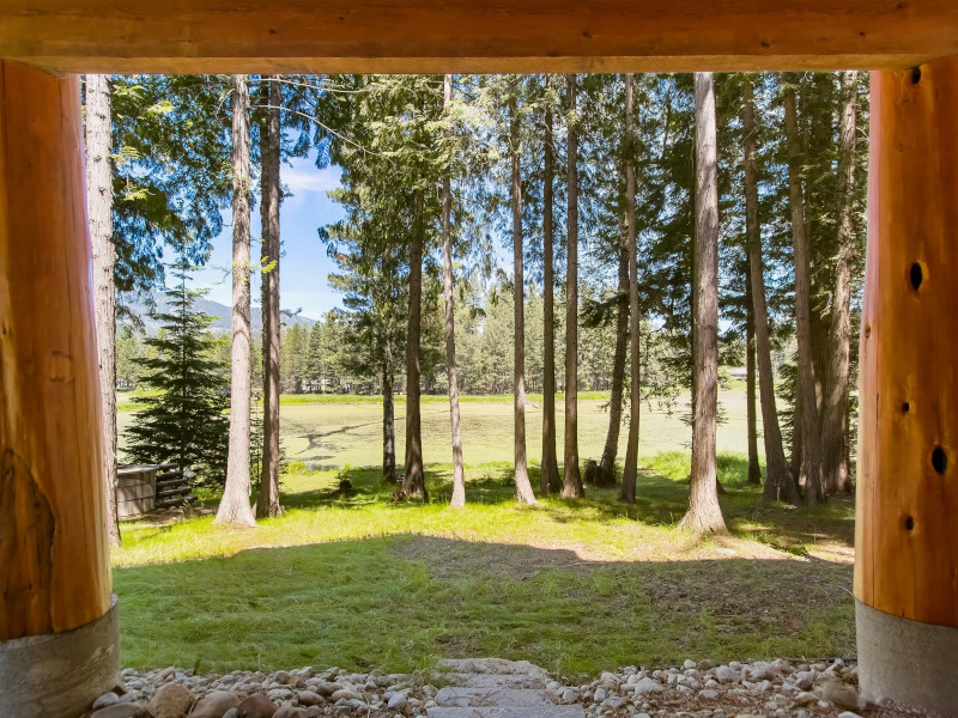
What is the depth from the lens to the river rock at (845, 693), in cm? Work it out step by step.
Edge pixels: (821, 689), (863, 705)
True size parallel to the image plane ~ 18.9 cm
Size in pixels = sqrt((863 - 821)**2 + (705 - 689)**2) = 45 px
Focal length ~ 590 px
Distance from the camera = focal length * true size / size in pixels = 590 * 18.9 / 45 = 247.8 cm
